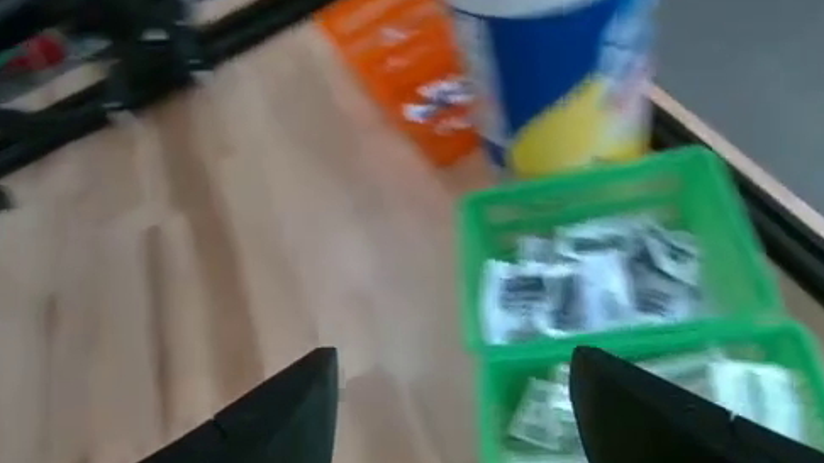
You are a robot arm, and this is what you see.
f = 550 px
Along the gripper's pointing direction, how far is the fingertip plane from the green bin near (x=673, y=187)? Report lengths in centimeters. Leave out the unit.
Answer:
23
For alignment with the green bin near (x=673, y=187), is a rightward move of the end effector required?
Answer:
Yes.
